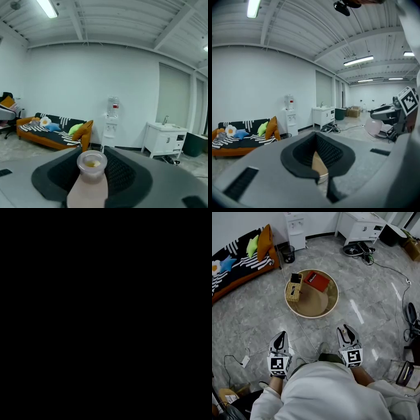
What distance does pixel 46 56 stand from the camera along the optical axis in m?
1.949

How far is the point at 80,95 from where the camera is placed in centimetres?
201.2

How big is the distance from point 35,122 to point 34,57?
2076 mm

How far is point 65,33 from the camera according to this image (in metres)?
1.743

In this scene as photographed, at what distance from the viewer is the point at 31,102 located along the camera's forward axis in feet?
6.315

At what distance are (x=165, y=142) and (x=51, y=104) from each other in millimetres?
2990

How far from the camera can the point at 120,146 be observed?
2.077 m

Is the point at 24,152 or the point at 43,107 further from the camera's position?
the point at 43,107

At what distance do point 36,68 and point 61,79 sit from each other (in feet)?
3.309

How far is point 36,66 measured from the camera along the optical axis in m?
1.931

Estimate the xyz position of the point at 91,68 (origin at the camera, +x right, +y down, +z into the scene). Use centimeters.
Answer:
(-30.0, -91.3, 202.9)

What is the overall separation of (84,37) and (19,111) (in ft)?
8.864

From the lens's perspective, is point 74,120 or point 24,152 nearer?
point 24,152

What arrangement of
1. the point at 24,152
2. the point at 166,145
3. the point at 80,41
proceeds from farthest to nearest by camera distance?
the point at 80,41
the point at 166,145
the point at 24,152

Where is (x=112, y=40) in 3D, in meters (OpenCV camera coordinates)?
(0.252, -1.659, 1.886)

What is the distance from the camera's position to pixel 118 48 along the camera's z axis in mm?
2071

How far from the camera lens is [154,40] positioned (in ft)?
5.899

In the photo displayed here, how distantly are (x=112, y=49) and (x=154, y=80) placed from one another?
56.36 inches

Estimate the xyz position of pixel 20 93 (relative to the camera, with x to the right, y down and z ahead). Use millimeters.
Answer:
(-2643, -351, 1892)

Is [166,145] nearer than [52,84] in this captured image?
Yes

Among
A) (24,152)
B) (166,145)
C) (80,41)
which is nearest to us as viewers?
(24,152)

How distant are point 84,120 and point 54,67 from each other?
167.2 centimetres

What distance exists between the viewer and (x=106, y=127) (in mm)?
1768
